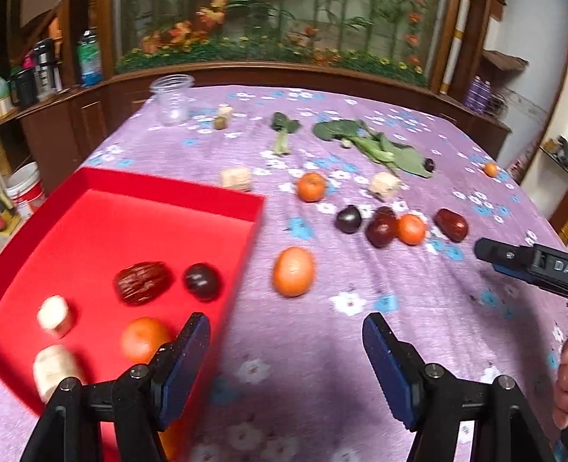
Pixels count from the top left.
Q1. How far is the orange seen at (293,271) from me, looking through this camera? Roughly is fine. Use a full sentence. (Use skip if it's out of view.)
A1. From the look of it, the orange seen at (293,271) is 7 inches from the camera.

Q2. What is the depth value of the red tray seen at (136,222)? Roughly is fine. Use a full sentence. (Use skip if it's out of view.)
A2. The distance from the camera to the red tray seen at (136,222) is 9 inches.

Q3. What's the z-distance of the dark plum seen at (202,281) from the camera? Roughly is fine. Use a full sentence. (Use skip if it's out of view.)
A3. From the look of it, the dark plum seen at (202,281) is 7 inches from the camera.

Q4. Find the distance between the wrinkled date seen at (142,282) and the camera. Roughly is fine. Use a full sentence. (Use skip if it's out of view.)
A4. The distance from the camera to the wrinkled date seen at (142,282) is 7 inches.

